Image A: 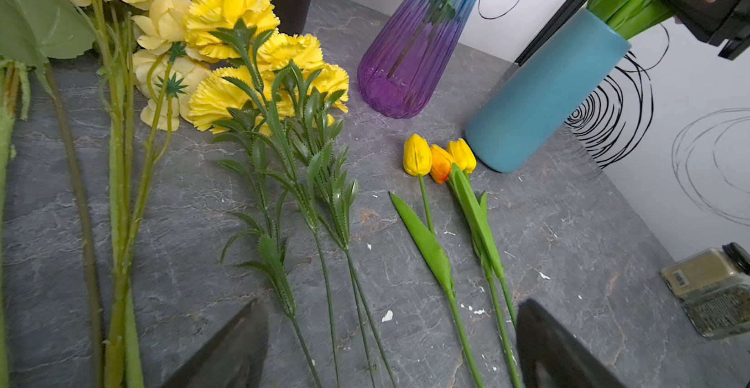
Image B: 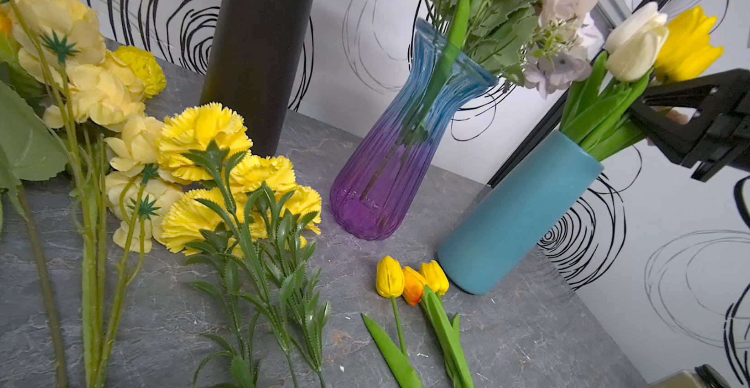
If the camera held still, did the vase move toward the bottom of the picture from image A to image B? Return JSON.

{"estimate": "yes"}

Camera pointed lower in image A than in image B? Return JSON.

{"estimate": "yes"}

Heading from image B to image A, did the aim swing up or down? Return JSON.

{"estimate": "down"}

